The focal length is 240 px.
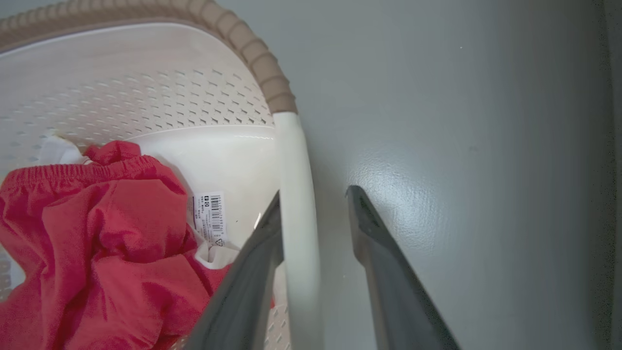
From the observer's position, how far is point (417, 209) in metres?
0.21

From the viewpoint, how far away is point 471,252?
0.648 ft

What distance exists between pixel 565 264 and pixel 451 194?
0.10 meters

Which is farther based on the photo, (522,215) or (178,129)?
(178,129)

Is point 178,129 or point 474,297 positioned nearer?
point 474,297

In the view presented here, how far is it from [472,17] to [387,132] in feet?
0.40

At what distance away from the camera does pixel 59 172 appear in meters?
0.18

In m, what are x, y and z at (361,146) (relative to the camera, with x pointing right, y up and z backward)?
(0.046, 0.026, -0.214)

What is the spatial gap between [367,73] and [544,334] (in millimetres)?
263

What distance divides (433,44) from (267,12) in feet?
0.52

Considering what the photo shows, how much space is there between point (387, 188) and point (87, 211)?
23.9 centimetres

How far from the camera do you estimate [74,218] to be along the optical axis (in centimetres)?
16.6

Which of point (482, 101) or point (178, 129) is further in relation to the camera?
point (178, 129)

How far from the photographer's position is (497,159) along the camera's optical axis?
19.4 cm

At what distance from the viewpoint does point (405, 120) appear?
0.21 meters

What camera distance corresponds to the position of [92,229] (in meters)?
0.17

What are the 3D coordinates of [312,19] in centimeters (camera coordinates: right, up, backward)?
(0.2, 14.8, -22.4)

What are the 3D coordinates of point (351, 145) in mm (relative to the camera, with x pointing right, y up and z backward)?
(37, 27, -215)

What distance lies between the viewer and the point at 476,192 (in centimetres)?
19.7

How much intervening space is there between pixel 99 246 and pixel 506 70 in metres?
0.35

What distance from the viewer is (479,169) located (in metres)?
0.20
